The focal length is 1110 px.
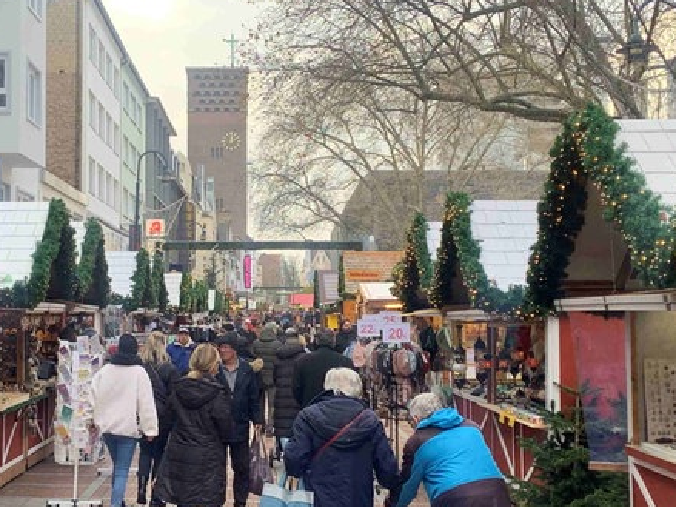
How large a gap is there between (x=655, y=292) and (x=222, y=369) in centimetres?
434

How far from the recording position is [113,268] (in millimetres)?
25915

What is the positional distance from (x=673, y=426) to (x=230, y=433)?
352 centimetres

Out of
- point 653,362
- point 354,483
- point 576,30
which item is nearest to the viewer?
point 354,483

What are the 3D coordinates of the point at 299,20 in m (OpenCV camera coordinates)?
(-0.67, -4.06, 19.48)

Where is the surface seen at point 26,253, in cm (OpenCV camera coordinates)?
(-367, 0, 1332)

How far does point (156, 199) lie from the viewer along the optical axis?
73.1 m

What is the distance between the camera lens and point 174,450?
27.6ft

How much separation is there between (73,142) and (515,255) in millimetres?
33088

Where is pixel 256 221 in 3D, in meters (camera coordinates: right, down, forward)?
(-3.64, -1.45, 49.97)

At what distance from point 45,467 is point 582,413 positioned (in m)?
7.99

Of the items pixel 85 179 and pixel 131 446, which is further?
pixel 85 179

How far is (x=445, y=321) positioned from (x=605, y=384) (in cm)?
1062

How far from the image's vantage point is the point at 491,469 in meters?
5.99

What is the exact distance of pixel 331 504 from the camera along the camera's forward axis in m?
6.37

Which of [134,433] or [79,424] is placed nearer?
[134,433]

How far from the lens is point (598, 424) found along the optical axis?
929cm

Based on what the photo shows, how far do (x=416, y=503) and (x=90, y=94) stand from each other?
36286 millimetres

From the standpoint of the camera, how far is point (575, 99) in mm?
19194

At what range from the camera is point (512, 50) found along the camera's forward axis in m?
20.6

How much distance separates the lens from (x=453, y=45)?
20843mm

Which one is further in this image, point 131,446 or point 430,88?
point 430,88

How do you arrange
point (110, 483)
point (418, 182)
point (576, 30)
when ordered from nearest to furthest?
1. point (110, 483)
2. point (576, 30)
3. point (418, 182)
